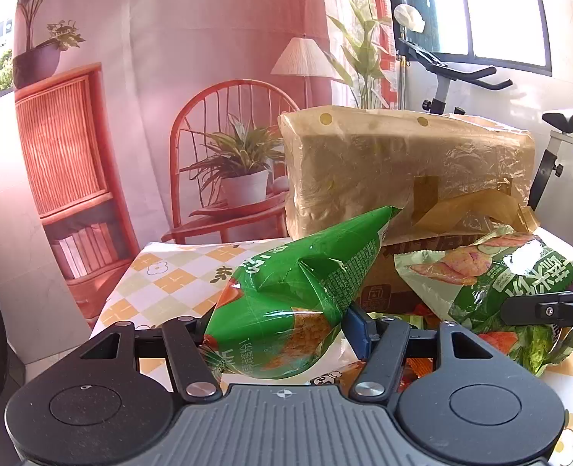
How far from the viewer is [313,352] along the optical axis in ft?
0.394

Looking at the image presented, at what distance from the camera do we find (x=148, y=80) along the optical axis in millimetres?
509

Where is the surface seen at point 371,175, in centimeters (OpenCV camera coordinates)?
(7.7, -5.2, 24.8)

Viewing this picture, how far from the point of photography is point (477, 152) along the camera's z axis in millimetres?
234

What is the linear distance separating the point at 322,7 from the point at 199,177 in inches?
25.85

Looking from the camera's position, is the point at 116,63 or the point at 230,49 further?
the point at 230,49

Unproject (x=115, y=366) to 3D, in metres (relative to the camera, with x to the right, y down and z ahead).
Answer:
(-0.047, 0.036, 0.061)

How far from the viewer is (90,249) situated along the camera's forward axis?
0.539 meters

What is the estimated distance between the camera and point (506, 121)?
1.031 meters

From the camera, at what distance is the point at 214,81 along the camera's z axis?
0.602 meters

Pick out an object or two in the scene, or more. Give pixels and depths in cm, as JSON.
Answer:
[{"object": "crumpled green bag", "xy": [290, 293], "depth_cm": 12.0}, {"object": "checked tablecloth", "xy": [153, 285], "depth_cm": 42.2}]

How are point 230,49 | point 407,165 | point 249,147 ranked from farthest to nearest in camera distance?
point 249,147, point 230,49, point 407,165

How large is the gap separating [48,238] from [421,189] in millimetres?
701

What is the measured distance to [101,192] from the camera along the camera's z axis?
20.61 inches

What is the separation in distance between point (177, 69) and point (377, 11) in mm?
806

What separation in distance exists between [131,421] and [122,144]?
24.50 inches

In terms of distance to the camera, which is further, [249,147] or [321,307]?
[249,147]

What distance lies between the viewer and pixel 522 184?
0.823ft
